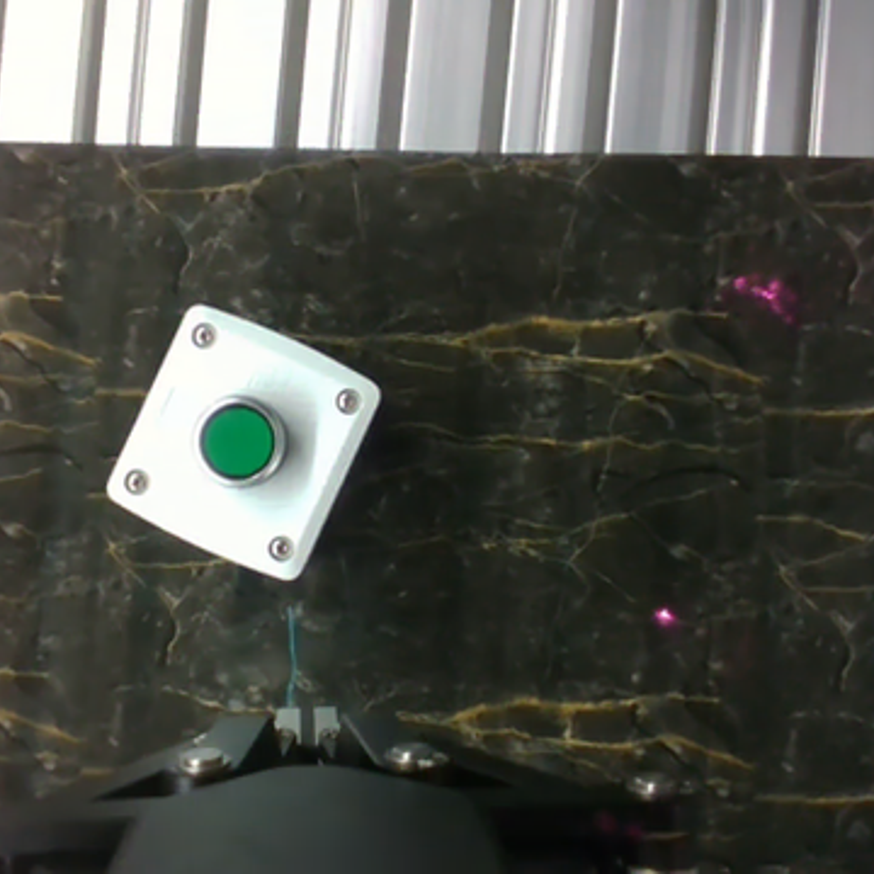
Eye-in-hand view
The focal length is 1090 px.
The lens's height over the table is 0.42 m.
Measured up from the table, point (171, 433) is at 0.07 m.
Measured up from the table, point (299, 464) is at 0.07 m.
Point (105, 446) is 0.00 m above the table.
